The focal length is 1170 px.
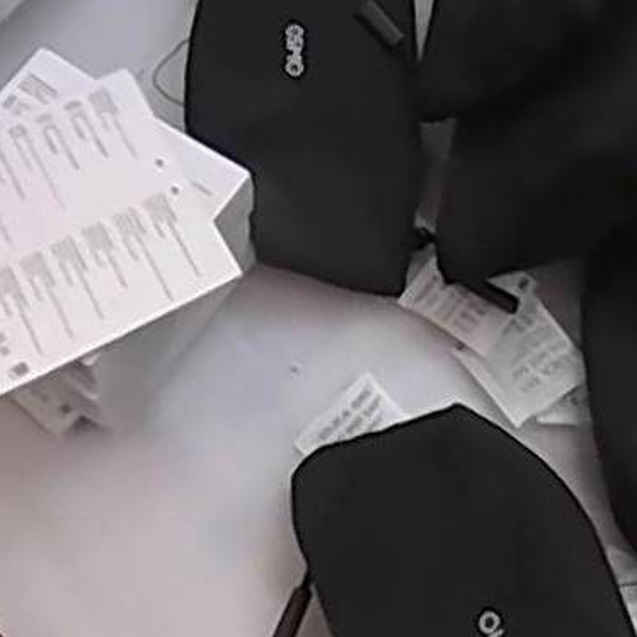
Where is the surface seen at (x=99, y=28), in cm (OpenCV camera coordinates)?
(-9.9, -13.2, 53.2)

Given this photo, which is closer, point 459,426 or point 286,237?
point 459,426

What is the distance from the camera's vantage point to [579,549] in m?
0.369

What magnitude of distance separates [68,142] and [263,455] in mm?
137

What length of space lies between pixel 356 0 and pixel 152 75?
0.098 metres

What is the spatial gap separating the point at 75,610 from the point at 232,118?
7.91 inches

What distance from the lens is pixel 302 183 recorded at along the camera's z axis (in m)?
0.480

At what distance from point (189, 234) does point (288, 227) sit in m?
0.074

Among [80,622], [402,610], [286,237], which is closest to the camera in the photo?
[402,610]

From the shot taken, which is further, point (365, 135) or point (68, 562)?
point (365, 135)

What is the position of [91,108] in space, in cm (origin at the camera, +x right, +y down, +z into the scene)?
(-8.4, -7.8, 43.3)

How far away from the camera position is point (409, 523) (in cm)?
39.9

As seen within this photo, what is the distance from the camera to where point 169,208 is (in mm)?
417

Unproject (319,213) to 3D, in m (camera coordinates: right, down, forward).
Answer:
(0.000, -0.043, 0.480)

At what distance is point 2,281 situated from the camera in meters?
0.407

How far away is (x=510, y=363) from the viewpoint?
0.450m

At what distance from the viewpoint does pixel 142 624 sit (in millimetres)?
429

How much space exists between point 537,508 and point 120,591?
15.9 cm

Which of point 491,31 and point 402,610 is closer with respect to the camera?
point 402,610

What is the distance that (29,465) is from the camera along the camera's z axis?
0.455 metres

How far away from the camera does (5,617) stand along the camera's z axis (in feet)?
1.418

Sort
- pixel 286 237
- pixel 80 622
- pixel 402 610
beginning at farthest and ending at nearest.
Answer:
1. pixel 286 237
2. pixel 80 622
3. pixel 402 610

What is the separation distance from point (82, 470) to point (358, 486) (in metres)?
0.112
